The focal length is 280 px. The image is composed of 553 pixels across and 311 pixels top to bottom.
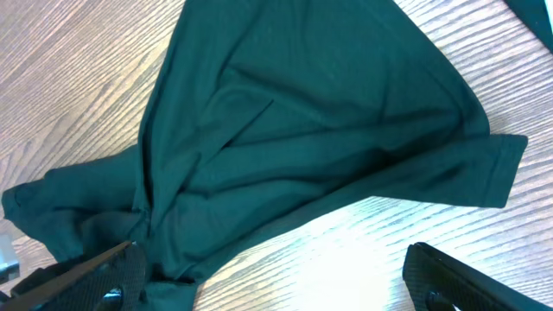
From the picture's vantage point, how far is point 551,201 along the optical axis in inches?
10.18

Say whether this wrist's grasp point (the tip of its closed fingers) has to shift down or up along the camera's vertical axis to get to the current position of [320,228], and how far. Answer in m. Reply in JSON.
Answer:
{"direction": "down", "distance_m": 0.052}

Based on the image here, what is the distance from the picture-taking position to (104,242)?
0.393 meters

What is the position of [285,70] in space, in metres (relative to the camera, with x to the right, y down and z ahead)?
(0.012, -0.090, 0.300)

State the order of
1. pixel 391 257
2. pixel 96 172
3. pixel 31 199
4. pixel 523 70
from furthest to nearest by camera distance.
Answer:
pixel 31 199 → pixel 96 172 → pixel 391 257 → pixel 523 70

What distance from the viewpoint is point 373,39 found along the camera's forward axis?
0.885 feet

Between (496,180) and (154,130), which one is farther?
(154,130)

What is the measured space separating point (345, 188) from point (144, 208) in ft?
0.867

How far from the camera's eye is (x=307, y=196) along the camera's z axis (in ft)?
1.039

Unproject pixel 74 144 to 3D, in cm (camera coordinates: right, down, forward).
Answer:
(-29.0, -1.4, 40.5)

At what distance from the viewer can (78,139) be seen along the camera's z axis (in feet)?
1.315

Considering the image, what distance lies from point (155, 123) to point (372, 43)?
26.7cm

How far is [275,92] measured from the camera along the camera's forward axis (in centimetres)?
30.2

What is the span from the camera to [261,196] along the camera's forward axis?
13.05 inches

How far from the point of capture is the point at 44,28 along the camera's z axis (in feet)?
1.236

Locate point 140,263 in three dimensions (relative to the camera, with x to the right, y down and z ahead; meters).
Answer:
(-0.045, 0.037, 0.094)

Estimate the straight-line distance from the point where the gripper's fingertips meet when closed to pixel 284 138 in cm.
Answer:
22.3

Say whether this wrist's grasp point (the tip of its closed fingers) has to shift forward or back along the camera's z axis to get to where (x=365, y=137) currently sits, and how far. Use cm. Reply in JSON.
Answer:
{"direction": "forward", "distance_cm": 19.0}

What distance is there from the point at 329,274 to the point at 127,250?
0.298 meters

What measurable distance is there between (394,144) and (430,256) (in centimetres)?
21.5

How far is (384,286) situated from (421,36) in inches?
10.57

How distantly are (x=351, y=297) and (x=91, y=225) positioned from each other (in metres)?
0.365

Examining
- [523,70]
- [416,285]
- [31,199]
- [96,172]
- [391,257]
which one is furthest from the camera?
[31,199]

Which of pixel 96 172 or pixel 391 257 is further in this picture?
pixel 96 172

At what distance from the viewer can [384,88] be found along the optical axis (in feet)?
0.903

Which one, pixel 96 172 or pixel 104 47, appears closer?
pixel 104 47

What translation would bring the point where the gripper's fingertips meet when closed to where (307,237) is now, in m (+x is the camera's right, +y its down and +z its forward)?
(0.040, 0.064, 0.239)
